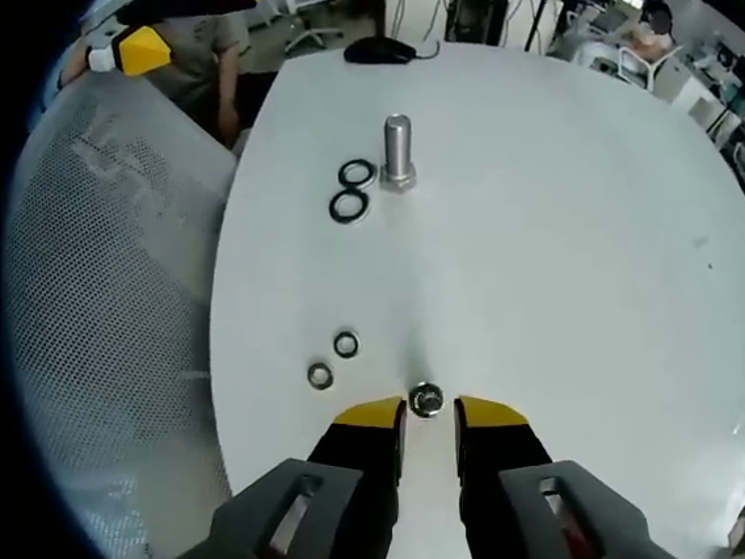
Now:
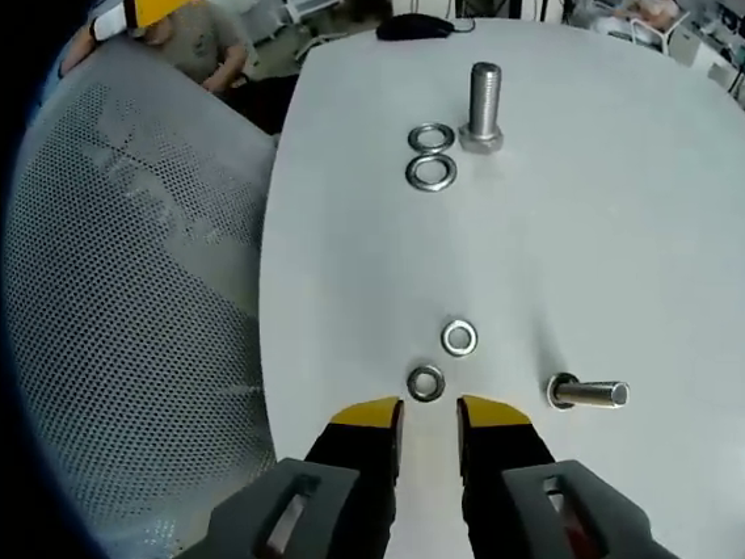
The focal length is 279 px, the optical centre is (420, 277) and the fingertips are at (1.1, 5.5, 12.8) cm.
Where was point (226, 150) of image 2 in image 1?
[193, 163]
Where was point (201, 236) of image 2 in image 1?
[169, 237]
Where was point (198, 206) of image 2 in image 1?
[168, 211]
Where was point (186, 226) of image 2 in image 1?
[158, 227]
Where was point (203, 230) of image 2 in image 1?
[171, 232]
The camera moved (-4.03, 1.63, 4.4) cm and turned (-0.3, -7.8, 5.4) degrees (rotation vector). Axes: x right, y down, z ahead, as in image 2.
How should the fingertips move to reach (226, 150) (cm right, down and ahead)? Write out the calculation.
Match in image 1: (193, 163)
Lens distortion: too large to triangulate
Depth by eye ≈ 18.2 cm
Right of the camera ≈ -17.1 cm
Down from the camera ≈ -11.2 cm
Offset = (right, down, depth) − fingertips = (-17.1, -11.2, 18.2) − (1.1, 5.5, 12.8) = (-18.2, -16.7, 5.4) cm
Would closing now pinch that exact spot? no
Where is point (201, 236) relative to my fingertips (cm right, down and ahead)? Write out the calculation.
Match in image 1: (169, 237)
Lens distortion: too large to triangulate
Depth by eye ≈ 16.1 cm
Right of the camera ≈ -16.6 cm
Down from the camera ≈ -3.0 cm
Offset = (right, down, depth) − fingertips = (-16.6, -3.0, 16.1) − (1.1, 5.5, 12.8) = (-17.7, -8.5, 3.3) cm
Would closing now pinch that exact spot? no
